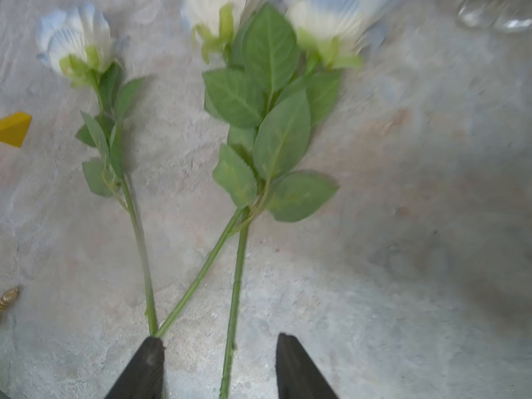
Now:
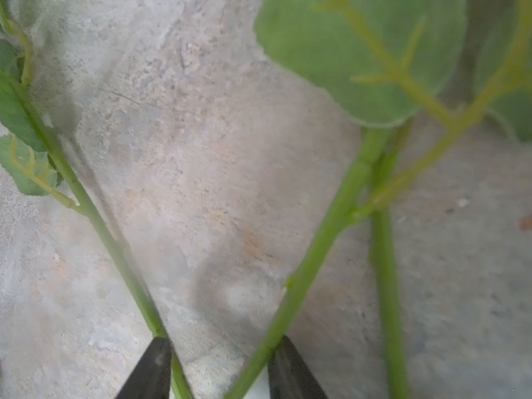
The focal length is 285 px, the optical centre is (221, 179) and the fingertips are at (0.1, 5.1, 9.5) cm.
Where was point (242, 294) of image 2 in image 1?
[190, 261]
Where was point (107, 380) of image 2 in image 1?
[105, 301]
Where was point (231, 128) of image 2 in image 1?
[203, 195]
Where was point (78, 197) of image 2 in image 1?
[128, 203]
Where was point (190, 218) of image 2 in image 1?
[177, 226]
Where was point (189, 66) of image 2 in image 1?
[194, 167]
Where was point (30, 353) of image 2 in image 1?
[52, 283]
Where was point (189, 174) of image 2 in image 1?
[182, 207]
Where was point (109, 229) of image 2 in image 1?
[137, 222]
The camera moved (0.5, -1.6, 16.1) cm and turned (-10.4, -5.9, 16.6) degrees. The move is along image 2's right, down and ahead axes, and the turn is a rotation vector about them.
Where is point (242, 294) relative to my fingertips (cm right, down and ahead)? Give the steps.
Match in image 1: (190, 261)
Lens distortion: small
Corrected for the turn = (190, 261) rotated by (10.4, 5.9, -16.6) degrees = (236, 209)
Parallax in y = 209 - 294 = -85 px
Pixels from centre = 209 - 179 = 30 px
Depth = (focal length * move down - pixels from centre * move ahead) / parallax = (285 * (-1.6) - 30 * 16.1) / (-85) = (-456 - 483) / (-85) = -939 / (-85) = 11.0 cm
Right of the camera ~ 0.8 cm
Down from the camera ~ 4.1 cm
Offset = (right, down, depth) - fingertips = (0.8, 4.1, 11.0) - (0.1, 5.1, 9.5) = (0.7, -1.0, 1.5) cm
Between the fingers? no
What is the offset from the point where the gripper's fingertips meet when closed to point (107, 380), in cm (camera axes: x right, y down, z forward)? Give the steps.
Match in image 1: (105, 301)
Lens distortion: small
Corrected for the turn = (105, 301) rotated by (10.4, 5.9, -16.6) degrees = (172, 263)
Parallax in y = 263 - 380 = -117 px
Pixels from centre = 263 - 179 = 84 px
Depth = (focal length * move down - pixels from centre * move ahead) / parallax = (285 * (-1.6) - 84 * 16.1) / (-117) = (-456 - 1352.4) / (-117) = -1808.4 / (-117) = 15.5 cm
Right of the camera ~ -6.2 cm
Down from the camera ~ 10.2 cm
Offset = (right, down, depth) - fingertips = (-6.2, 10.2, 15.5) - (0.1, 5.1, 9.5) = (-6.3, 5.1, 6.0) cm
Between the fingers? no
